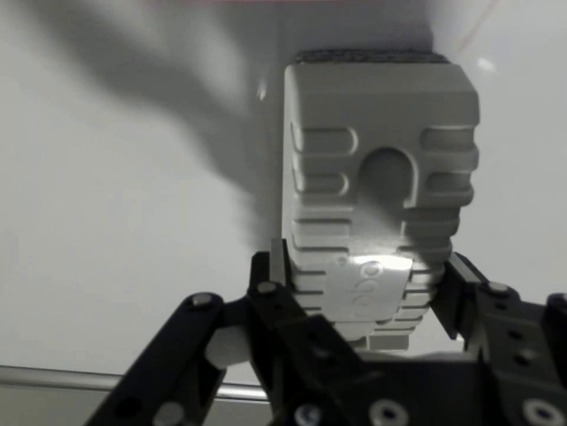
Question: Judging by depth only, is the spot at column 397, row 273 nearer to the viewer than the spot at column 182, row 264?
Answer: yes

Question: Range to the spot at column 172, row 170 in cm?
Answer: 18.7 cm

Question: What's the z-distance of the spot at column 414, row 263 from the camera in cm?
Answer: 14.9 cm

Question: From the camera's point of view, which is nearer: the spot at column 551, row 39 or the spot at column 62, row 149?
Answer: the spot at column 551, row 39

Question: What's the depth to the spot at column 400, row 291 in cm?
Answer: 15.6 cm

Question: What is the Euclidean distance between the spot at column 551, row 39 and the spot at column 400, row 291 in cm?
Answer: 10.2 cm

